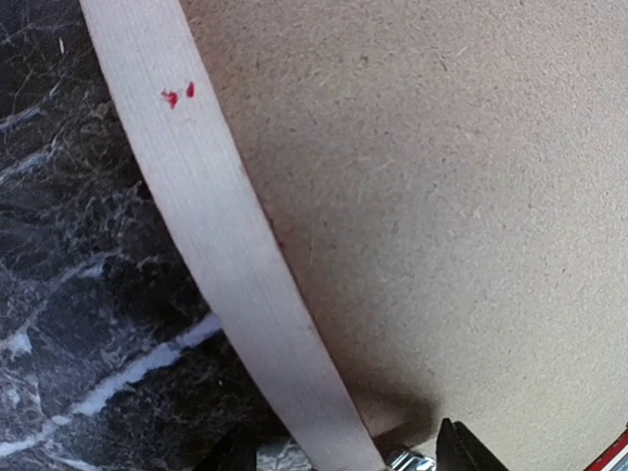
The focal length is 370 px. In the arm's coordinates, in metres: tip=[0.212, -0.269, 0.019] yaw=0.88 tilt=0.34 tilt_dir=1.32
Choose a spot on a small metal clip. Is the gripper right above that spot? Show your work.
Small metal clip: pixel (404, 461)
Where the gripper would land: (346, 443)
Error right in the image ≈ 0.017 m
Error up in the image ≈ -0.012 m
Image right, in the arm's axes = (cos(yaw), sin(yaw)) = (cos(0.88), sin(0.88)) = (0.637, 0.771)
Image up, in the arm's axes = (-sin(yaw), cos(yaw)) = (-0.771, 0.637)
Move = error right * image right + error up * image up = 0.017 * (0.637, 0.771) + (-0.012) * (-0.771, 0.637) = (0.020, 0.005) m
Goal = tip + move = (0.212, -0.269) + (0.020, 0.005) = (0.232, -0.264) m
Distance to move = sqrt(0.020^2 + 0.005^2) = 0.021 m
Lined up (within 0.02 m)? 0.021 >= 0.02, so no
